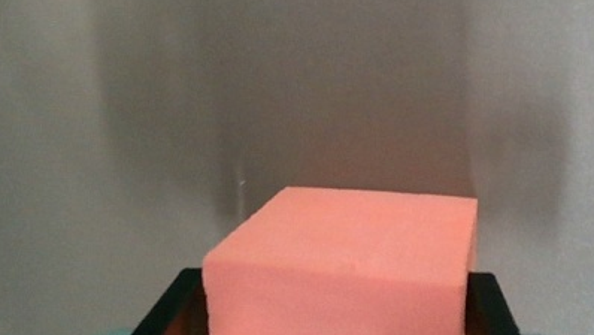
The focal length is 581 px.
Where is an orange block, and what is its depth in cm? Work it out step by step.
Location: (340, 328)
Endpoints: (209, 317), (463, 317)
Apparent size = 463 - 209 = 254 px
Actual size ≈ 6.1 cm
Distance from the camera = focal length * actual size / apparent size = 581 * 6.1 / 254 = 14.0 cm
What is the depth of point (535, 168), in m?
0.170
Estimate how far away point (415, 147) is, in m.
0.179
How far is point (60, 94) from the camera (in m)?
0.211
